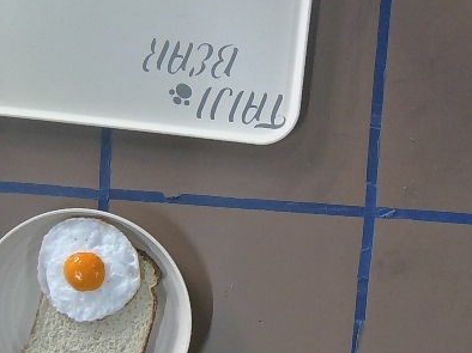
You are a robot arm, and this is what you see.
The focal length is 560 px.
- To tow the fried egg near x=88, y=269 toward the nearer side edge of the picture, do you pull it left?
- yes
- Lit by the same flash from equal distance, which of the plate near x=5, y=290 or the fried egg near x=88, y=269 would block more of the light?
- the plate
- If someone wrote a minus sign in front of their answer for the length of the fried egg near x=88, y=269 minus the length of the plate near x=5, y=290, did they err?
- no
